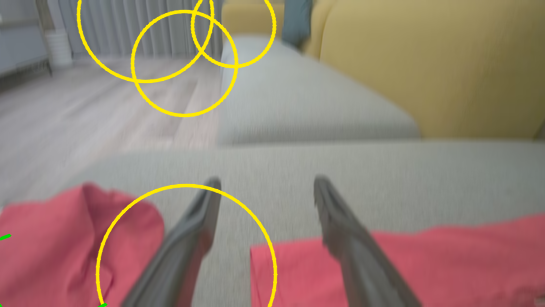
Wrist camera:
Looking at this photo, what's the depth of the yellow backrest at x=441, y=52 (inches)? 25.7
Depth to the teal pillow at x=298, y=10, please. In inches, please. 67.0
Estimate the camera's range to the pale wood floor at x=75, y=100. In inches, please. 64.4
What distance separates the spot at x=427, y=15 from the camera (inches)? 28.0
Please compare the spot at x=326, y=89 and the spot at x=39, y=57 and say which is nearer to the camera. spot at x=326, y=89
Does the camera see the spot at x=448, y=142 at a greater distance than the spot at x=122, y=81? no
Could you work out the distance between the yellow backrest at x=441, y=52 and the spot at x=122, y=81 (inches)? 94.6
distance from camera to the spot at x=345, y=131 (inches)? 24.4
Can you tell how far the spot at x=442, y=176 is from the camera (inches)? 13.6
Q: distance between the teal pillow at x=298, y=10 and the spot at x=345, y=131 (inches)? 56.5
